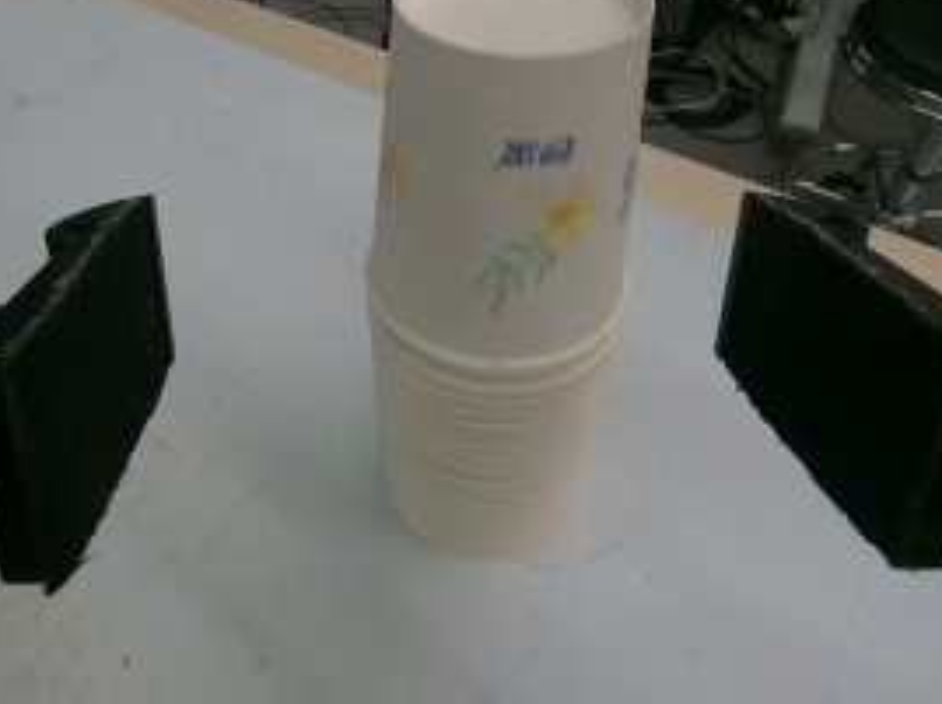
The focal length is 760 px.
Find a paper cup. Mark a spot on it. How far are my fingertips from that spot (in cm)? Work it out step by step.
Where the fingertips would meet: at (444, 327), depth ≈ 11.2 cm
Paper cup: at (513, 134), depth ≈ 14.9 cm
Forward = object depth - fingertip depth = 14.9 - 11.2 = 3.7 cm
Right of the fingertips ≈ 1.6 cm
Down from the fingertips ≈ -3.6 cm
Total distance = √(forward² + right² + down²) = √(3.7² + 1.6² + (-3.6)²) = 5.4 cm
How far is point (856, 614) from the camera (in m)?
0.246
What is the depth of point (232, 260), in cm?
36.8
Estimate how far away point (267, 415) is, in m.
0.306
